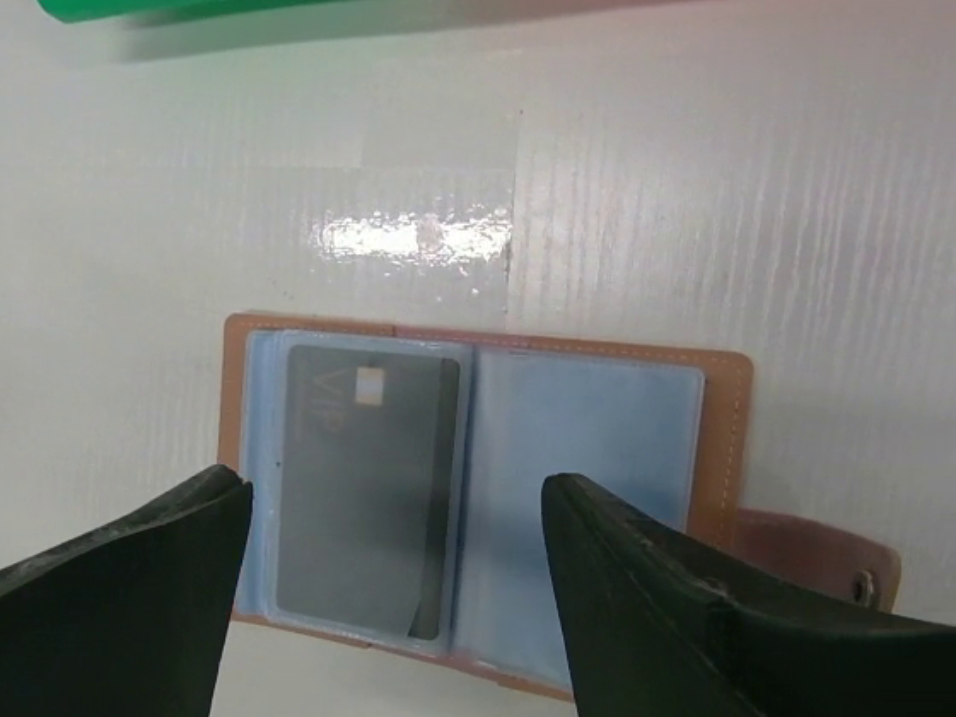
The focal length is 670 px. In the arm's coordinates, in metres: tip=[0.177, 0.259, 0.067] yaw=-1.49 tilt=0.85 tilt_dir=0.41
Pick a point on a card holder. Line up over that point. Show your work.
Card holder: at (396, 448)
Where the gripper would land: (454, 457)
Offset right in the image ≈ -0.018 m
Offset up in the image ≈ 0.001 m
Image right, in the arm's axes = (cos(yaw), sin(yaw)) = (cos(-1.49), sin(-1.49)) = (0.081, -0.997)
Image up, in the arm's axes = (-sin(yaw), cos(yaw)) = (0.997, 0.081)
Move = offset right × image right + offset up × image up = -0.018 × (0.081, -0.997) + 0.001 × (0.997, 0.081) = (0.000, 0.018) m
Goal = tip + move = (0.177, 0.259) + (0.000, 0.018) = (0.177, 0.277) m
Length of the move = √(0.000² + 0.018²) = 0.018 m
Lined up before moving (within 0.02 m)? 0.018 < 0.02, so yes
